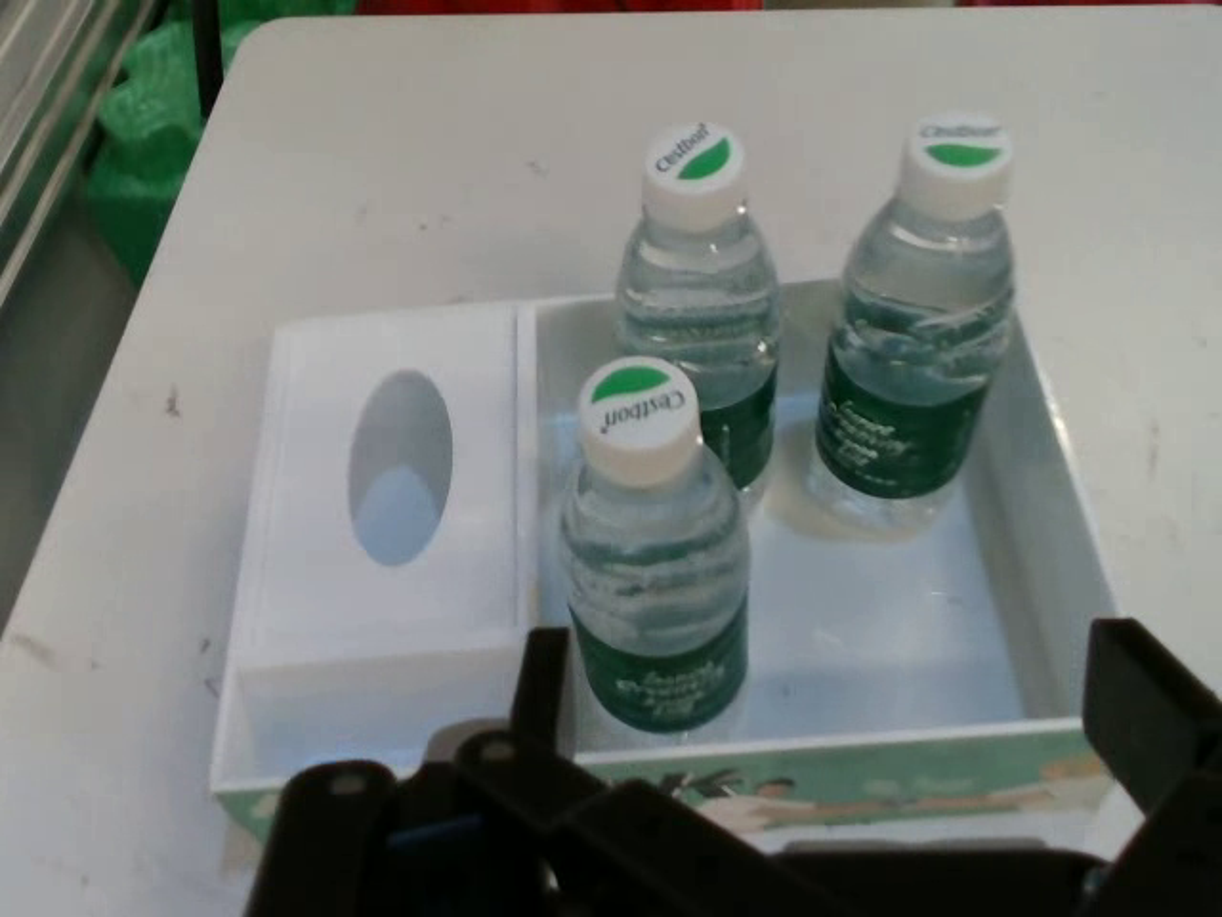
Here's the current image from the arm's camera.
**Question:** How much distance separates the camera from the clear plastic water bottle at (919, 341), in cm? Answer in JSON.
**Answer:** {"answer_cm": 38.3}

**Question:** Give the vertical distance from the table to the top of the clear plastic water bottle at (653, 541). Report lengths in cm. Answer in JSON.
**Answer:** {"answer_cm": 19.1}

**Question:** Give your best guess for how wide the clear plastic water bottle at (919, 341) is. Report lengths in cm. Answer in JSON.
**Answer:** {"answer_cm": 5.5}

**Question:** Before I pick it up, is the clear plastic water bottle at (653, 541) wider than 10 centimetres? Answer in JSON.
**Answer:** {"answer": false}

